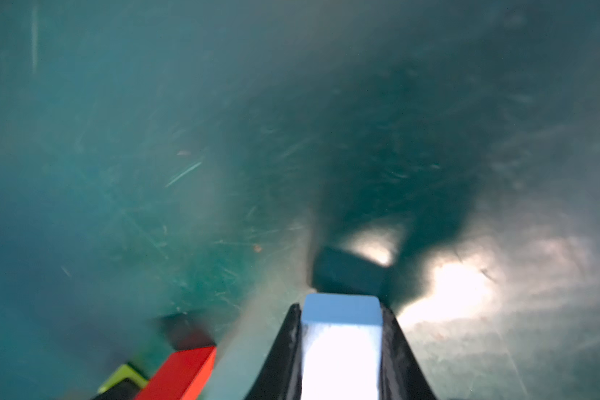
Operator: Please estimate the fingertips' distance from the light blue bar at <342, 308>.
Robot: 0.6 inches
